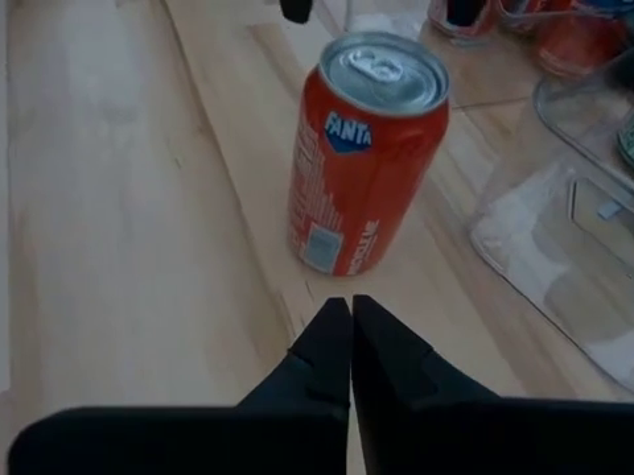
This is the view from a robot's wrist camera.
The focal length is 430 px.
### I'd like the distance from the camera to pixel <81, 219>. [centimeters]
25.7cm.

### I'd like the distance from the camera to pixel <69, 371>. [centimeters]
20.8cm.

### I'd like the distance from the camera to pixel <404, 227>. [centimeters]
28.8cm.

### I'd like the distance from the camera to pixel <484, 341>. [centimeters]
25.0cm.

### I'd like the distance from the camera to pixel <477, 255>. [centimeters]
28.3cm.

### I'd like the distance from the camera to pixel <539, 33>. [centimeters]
42.1cm.

